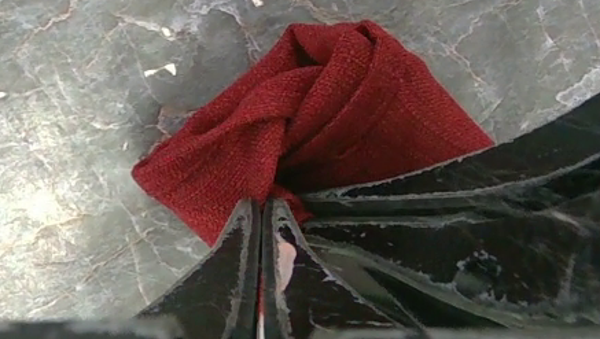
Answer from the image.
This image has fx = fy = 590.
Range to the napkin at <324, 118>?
5.8 inches
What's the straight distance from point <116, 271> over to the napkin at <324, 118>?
3.1 inches
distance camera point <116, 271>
6.9 inches
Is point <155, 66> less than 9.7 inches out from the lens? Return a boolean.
true
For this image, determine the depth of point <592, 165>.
3.6 inches
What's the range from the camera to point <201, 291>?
3.5 inches
